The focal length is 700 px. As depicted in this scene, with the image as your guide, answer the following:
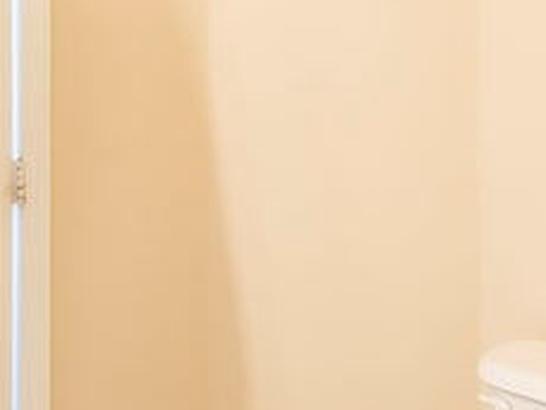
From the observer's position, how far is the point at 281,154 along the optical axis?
159cm

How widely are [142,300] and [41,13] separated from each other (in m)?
0.62

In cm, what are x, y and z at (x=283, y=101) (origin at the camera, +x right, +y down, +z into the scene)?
(3, -23, 159)

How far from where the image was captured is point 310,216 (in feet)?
5.18

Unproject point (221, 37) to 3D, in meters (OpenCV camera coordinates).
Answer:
(-0.11, -0.38, 1.61)

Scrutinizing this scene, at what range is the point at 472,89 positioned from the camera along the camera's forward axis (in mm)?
1520

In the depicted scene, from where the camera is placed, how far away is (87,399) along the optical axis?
4.83 feet

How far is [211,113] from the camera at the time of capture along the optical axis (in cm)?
161

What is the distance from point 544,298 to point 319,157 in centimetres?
56

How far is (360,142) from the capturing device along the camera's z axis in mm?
1552

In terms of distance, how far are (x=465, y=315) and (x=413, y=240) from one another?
20 cm

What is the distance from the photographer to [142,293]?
1550 mm

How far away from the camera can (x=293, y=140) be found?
5.20 feet

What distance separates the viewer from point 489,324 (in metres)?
1.49

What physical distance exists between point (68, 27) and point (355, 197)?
0.70 meters

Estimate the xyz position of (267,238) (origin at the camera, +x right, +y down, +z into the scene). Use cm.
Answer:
(-1, 8, 160)

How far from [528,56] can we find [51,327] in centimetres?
111

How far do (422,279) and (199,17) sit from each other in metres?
0.77
